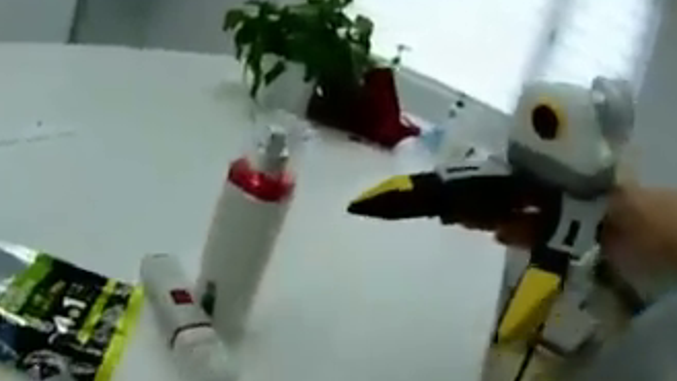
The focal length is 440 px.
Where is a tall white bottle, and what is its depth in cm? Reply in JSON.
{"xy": [256, 190], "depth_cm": 26.9}
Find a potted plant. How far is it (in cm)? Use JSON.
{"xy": [297, 46], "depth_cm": 92.9}
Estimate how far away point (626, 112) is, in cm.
20.8
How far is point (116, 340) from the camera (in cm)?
27.6
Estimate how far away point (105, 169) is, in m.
0.496
